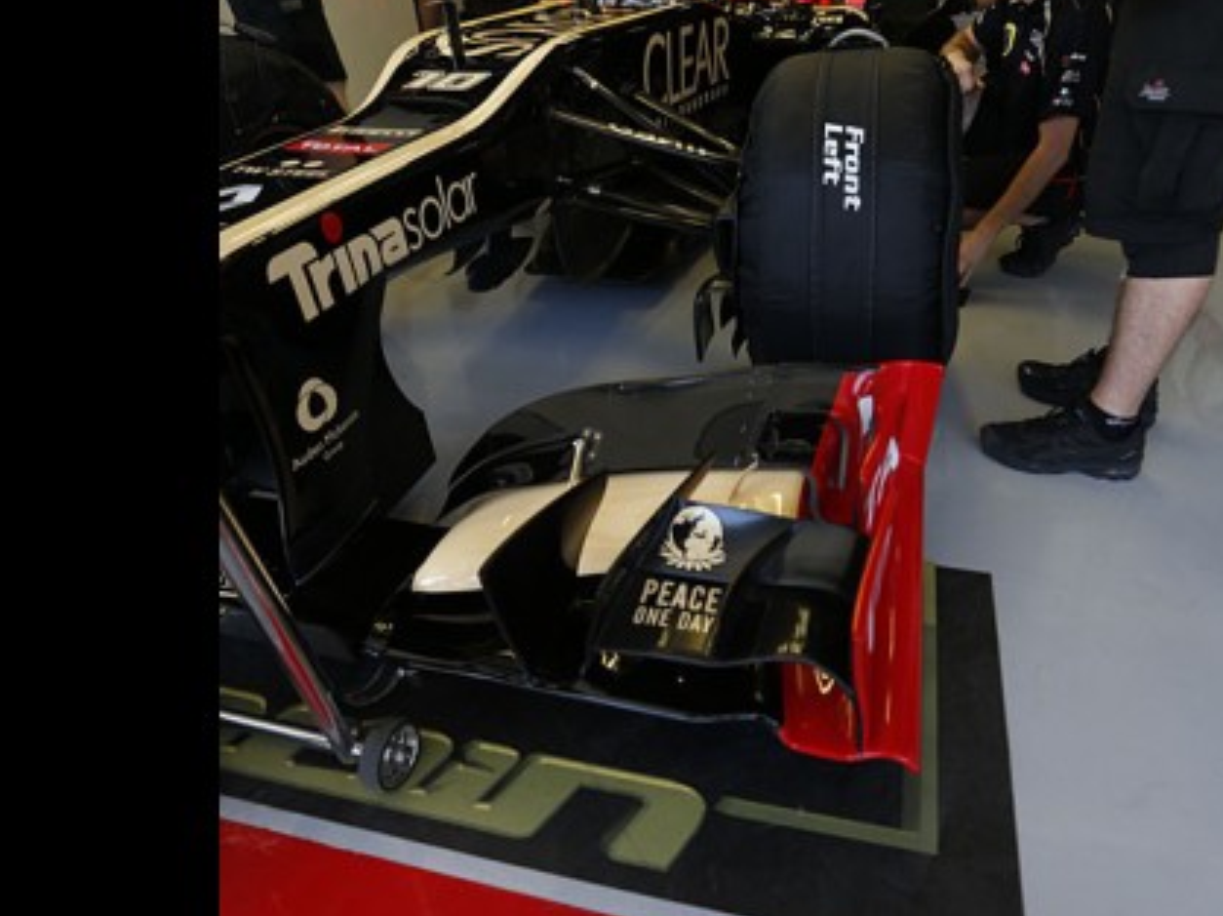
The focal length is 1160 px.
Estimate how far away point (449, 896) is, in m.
1.18
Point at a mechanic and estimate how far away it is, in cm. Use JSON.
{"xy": [1019, 59], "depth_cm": 267.0}
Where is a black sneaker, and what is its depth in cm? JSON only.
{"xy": [1069, 443], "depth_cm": 189.3}
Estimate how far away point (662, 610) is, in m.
1.23
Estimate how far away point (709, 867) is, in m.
1.21
